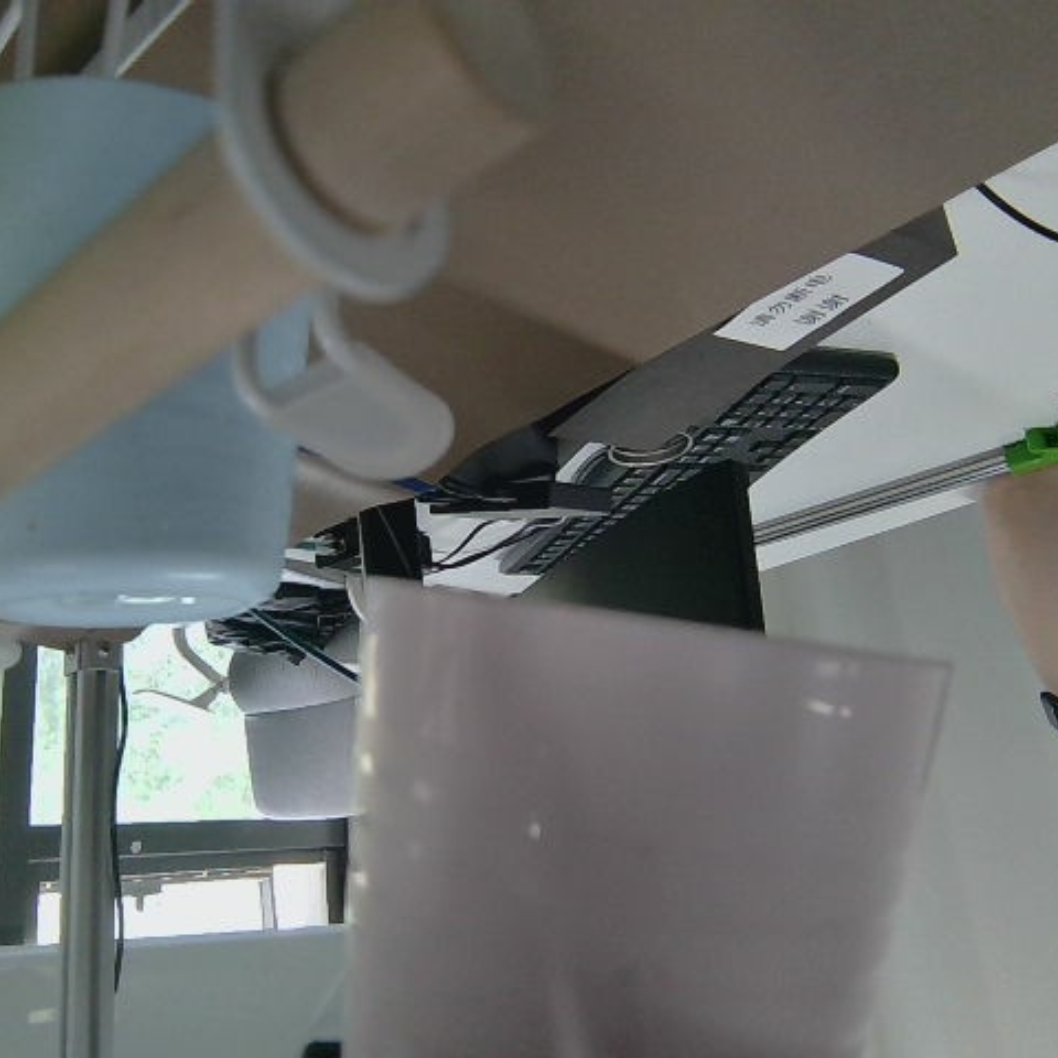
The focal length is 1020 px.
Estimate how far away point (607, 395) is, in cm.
56.9
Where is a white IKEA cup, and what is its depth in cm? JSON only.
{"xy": [633, 825], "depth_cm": 9.2}
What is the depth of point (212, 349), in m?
0.084
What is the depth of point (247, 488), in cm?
17.6
